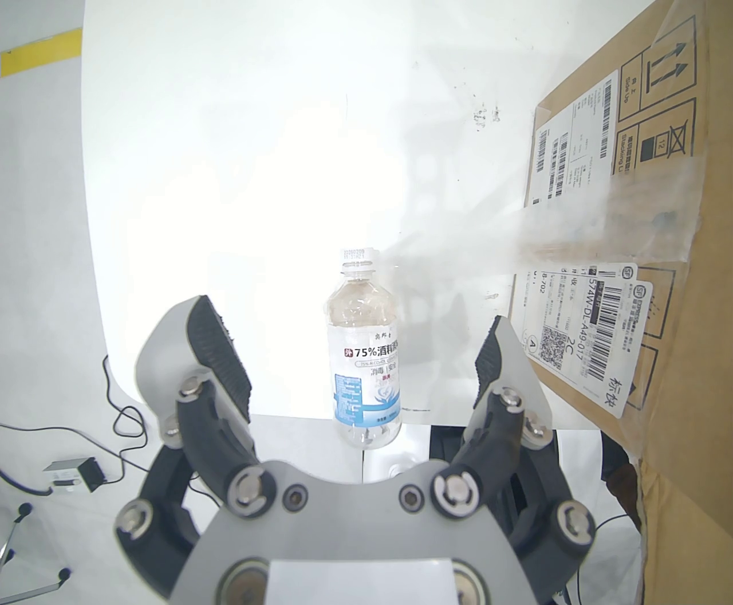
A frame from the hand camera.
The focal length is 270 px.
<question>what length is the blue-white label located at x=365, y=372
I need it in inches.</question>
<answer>3.3 inches.</answer>
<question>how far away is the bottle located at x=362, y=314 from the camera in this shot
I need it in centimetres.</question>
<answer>21.5 centimetres.</answer>
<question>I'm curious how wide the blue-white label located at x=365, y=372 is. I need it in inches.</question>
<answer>2.2 inches.</answer>
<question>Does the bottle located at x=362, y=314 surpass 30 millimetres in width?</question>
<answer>Yep.</answer>
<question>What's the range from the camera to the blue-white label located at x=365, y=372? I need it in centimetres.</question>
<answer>21.7 centimetres.</answer>
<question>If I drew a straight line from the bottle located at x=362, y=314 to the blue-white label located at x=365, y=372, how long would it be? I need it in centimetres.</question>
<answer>4.6 centimetres.</answer>
